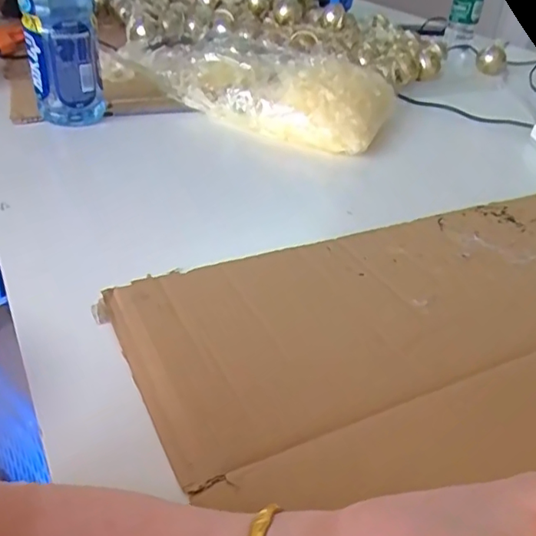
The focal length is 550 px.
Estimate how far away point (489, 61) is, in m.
1.03
